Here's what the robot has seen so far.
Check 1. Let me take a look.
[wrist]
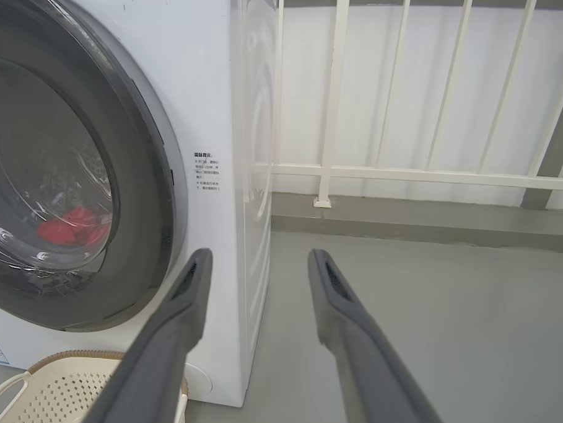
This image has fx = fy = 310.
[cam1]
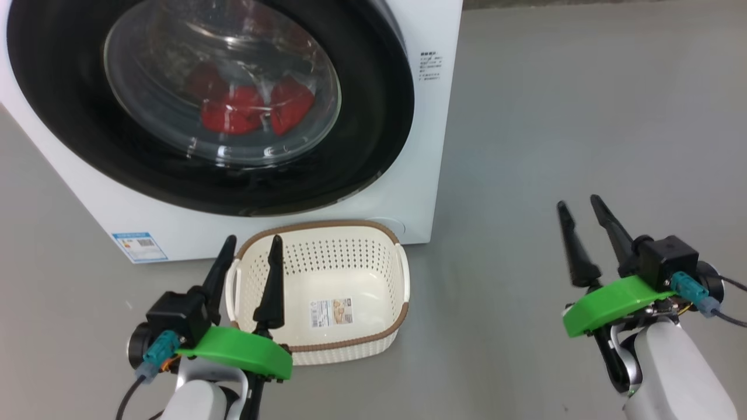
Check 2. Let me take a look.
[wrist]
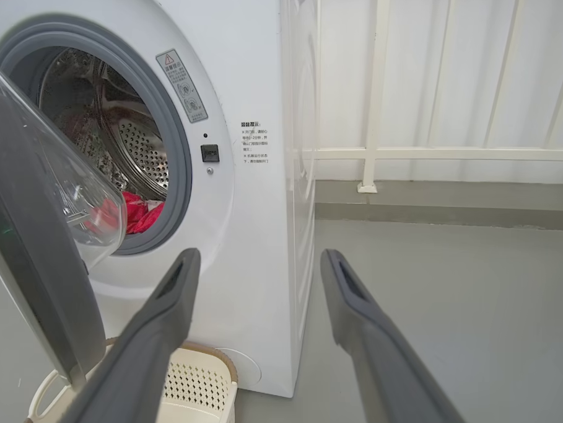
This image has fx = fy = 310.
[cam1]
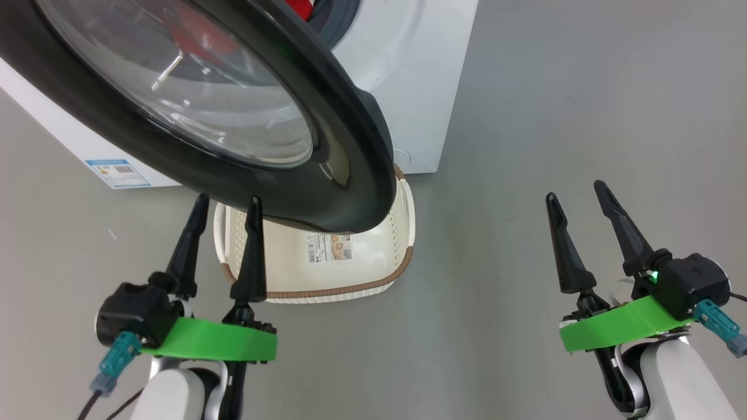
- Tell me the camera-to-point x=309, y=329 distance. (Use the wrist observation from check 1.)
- approx. 733 mm
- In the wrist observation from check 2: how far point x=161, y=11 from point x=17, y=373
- approx. 782 mm
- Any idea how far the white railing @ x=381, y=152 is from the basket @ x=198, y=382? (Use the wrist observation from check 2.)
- approx. 908 mm
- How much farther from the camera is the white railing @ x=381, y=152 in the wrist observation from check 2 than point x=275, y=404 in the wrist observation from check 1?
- 518 mm
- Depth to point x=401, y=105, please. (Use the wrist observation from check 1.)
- approx. 1101 mm
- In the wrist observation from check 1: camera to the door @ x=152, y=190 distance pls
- approx. 310 mm
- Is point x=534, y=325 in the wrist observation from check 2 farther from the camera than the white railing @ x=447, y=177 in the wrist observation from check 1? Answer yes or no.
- no
